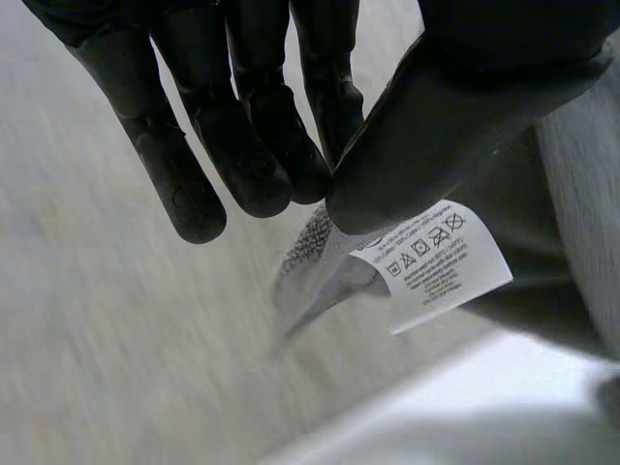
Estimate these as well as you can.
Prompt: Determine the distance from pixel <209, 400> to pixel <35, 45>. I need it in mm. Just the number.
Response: 538

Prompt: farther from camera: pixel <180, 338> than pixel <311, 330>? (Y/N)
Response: N.

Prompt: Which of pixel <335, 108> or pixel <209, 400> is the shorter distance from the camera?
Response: pixel <335, 108>

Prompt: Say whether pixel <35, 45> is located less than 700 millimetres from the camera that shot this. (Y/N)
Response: Y.

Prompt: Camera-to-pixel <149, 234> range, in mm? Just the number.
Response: 521

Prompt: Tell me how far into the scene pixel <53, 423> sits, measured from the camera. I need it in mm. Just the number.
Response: 433

